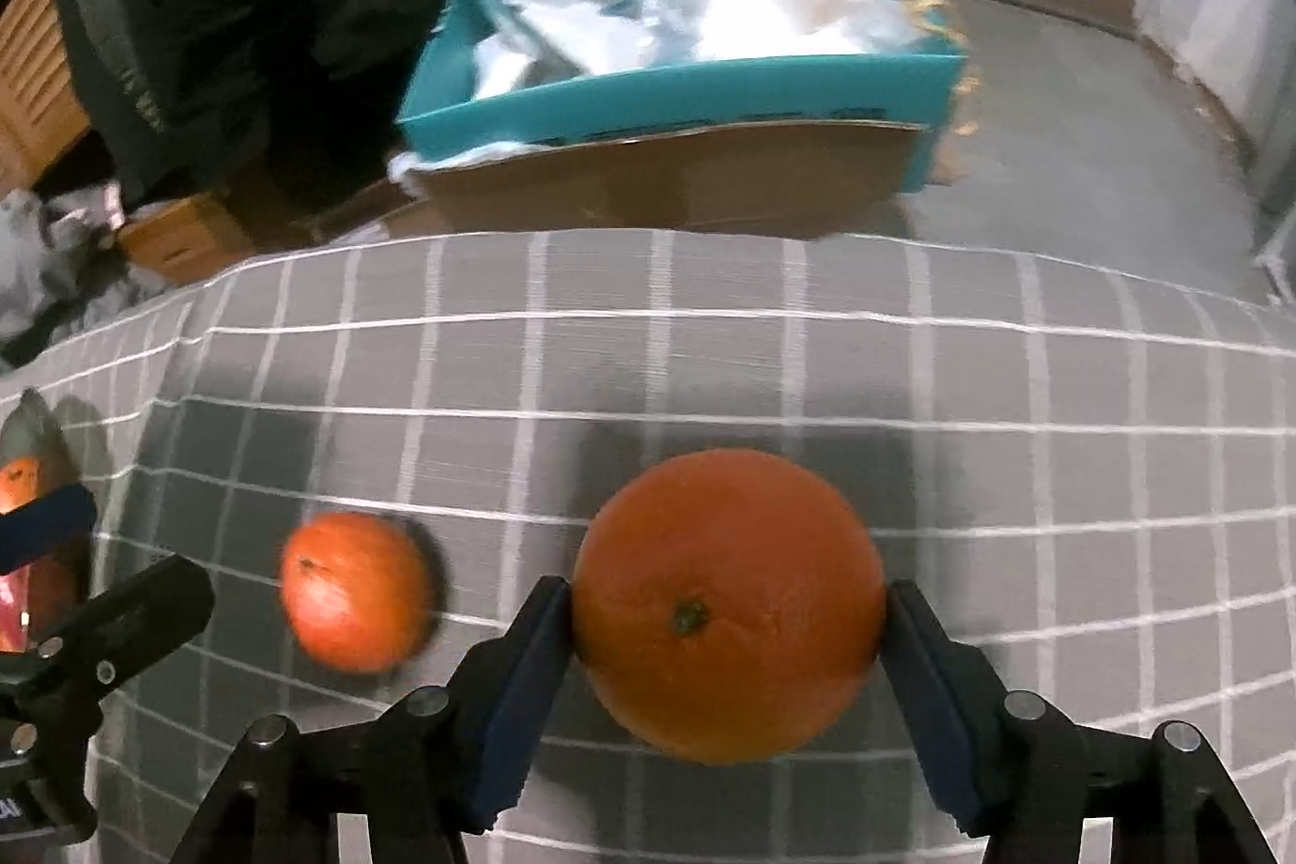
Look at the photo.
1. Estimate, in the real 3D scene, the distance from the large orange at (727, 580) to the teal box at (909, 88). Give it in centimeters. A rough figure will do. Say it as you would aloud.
Thirty-three centimetres.
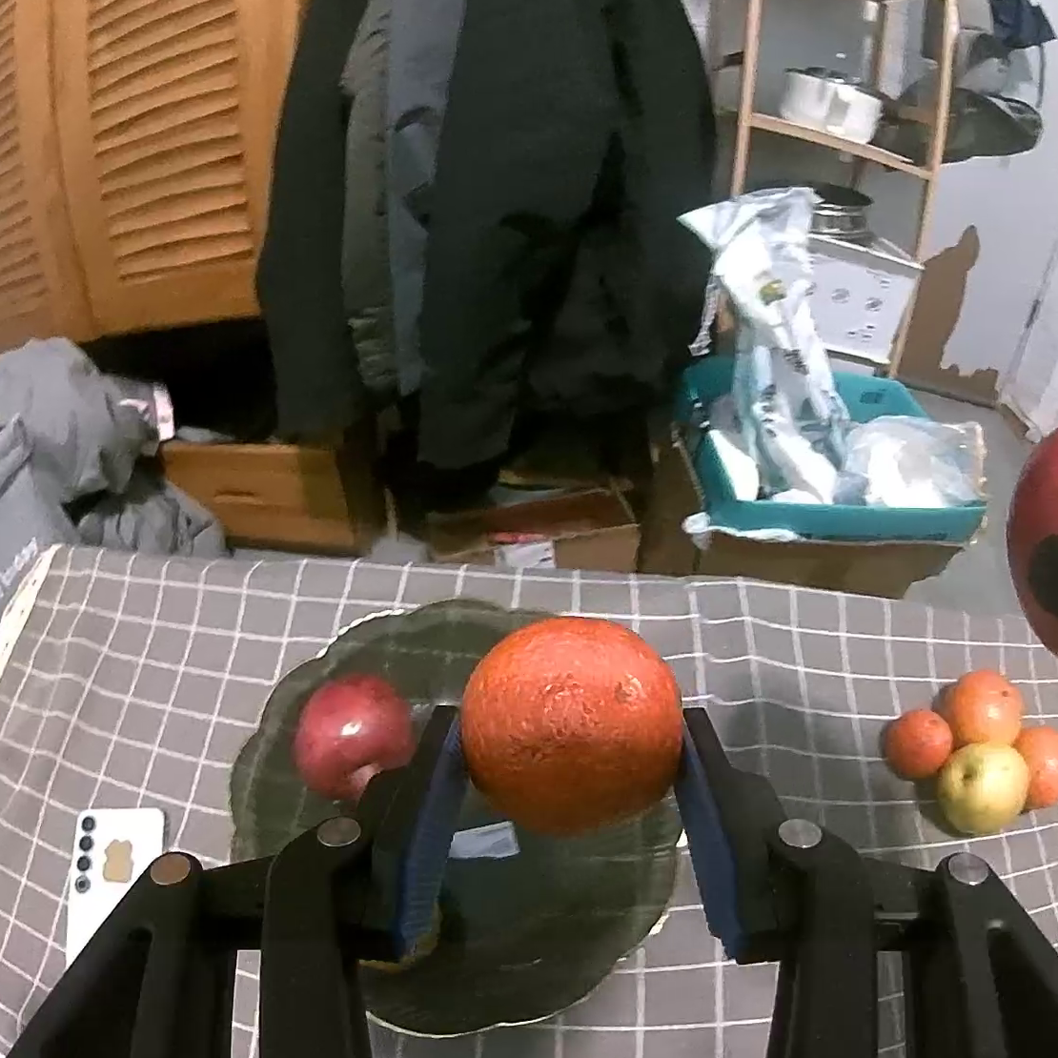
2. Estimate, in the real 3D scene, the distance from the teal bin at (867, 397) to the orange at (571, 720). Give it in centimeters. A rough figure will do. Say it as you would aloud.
Eighty-one centimetres.
